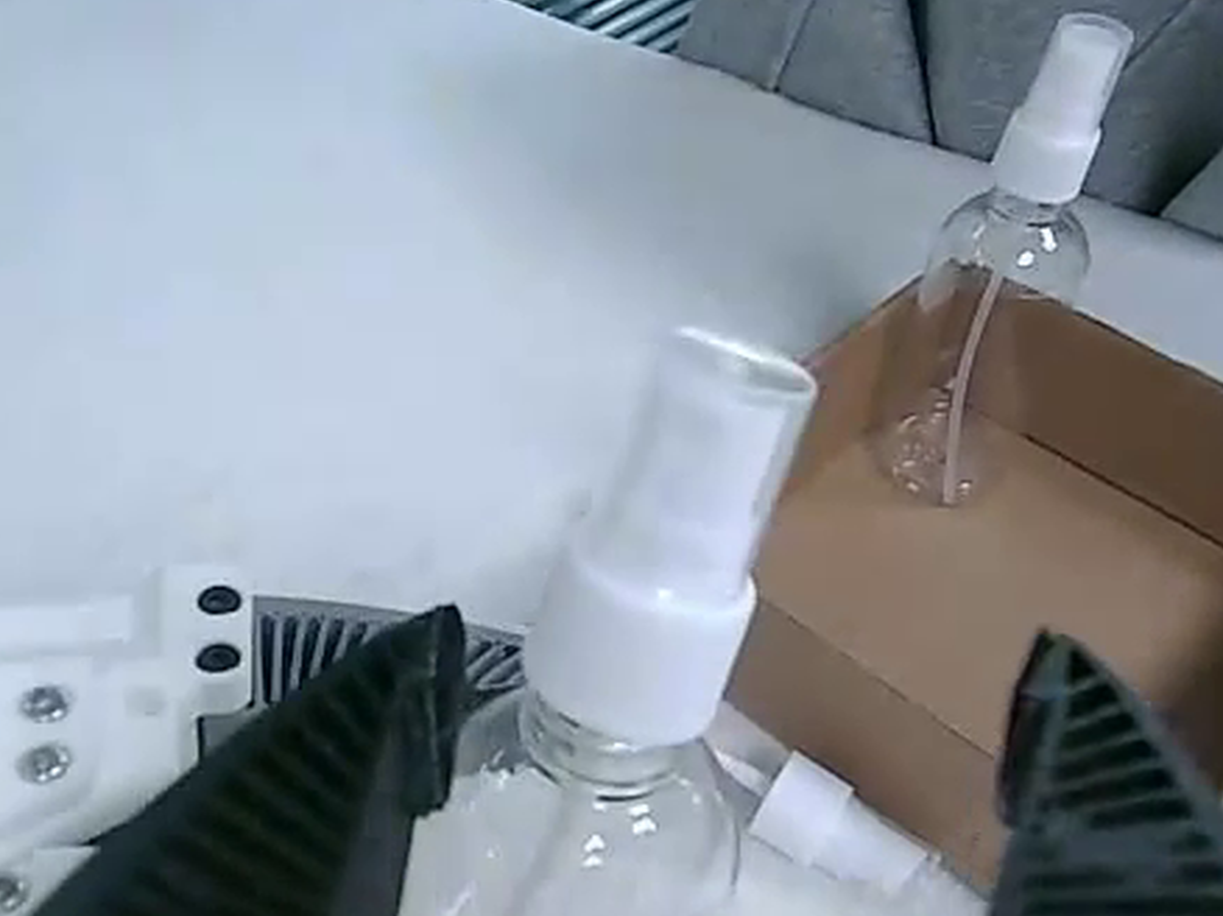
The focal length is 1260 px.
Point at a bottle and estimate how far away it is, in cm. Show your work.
Position in the image: (1017, 241)
Opposite edges: (897, 485), (1125, 28)
Apparent size = sqrt((1125 - 897)**2 + (485 - 28)**2) = 511 px
True size ~ 14.9 cm
Distance = focal length * true size / apparent size = 1260 * 14.9 / 511 = 36.7 cm
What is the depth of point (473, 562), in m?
0.391
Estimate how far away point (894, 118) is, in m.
0.558
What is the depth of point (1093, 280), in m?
0.487
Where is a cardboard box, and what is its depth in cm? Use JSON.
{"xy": [1160, 518], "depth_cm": 40.1}
